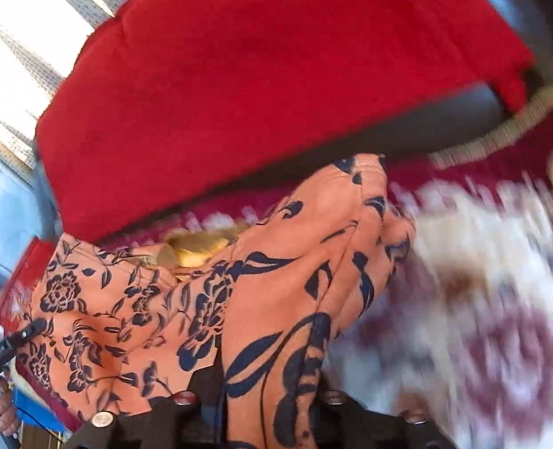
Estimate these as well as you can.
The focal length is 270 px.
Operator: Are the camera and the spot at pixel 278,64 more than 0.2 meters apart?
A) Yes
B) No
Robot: A)
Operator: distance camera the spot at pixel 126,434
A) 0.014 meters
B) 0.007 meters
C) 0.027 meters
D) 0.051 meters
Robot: D)
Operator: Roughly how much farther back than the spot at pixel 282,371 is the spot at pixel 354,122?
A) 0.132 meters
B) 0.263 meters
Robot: B)
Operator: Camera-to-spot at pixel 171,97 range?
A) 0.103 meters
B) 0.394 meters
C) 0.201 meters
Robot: B)
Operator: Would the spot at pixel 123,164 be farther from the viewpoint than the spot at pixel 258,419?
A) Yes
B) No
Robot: A)
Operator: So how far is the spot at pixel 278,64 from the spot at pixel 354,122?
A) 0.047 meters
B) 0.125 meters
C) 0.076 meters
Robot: B)
